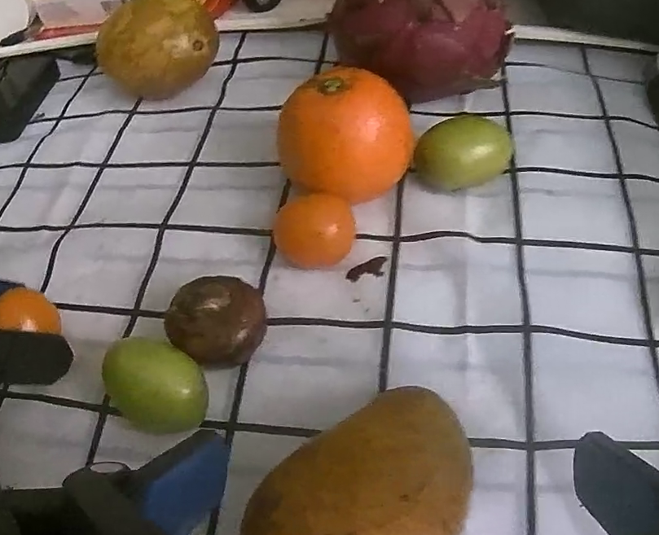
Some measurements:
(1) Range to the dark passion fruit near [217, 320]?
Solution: ~19.0 cm
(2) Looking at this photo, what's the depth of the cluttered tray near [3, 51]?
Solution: ~33.0 cm
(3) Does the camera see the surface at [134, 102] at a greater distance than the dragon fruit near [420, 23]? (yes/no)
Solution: Yes
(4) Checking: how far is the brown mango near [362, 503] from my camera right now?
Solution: ~13.3 cm
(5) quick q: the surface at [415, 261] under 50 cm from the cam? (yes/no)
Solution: Yes
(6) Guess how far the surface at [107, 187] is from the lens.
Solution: ~26.2 cm
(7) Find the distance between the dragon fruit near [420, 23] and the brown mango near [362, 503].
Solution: ~18.2 cm
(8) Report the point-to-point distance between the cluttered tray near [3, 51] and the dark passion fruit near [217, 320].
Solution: ~27.1 cm
